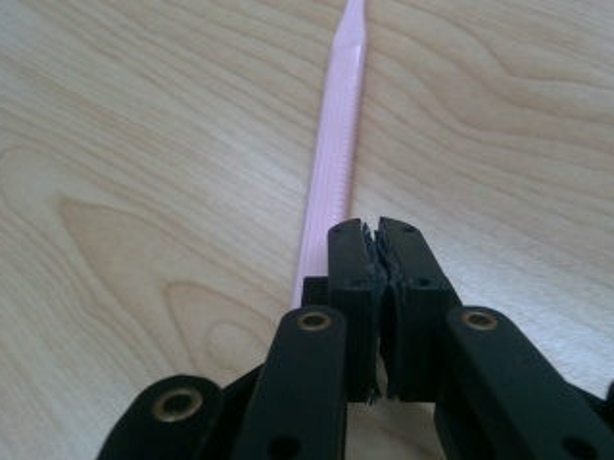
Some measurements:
Range to the spot at pixel (522, 177)? 11.6 cm
Figure out the depth difference between the spot at pixel (261, 131) and the closer spot at pixel (530, 250) 3.7 cm
Distance of the spot at pixel (536, 45) from camera < 7.6 cm? no
Seen from the camera, which is farther off, the spot at pixel (302, 83) or the spot at pixel (206, 363)? the spot at pixel (302, 83)
depth from camera for the spot at pixel (336, 77) 14.6 cm
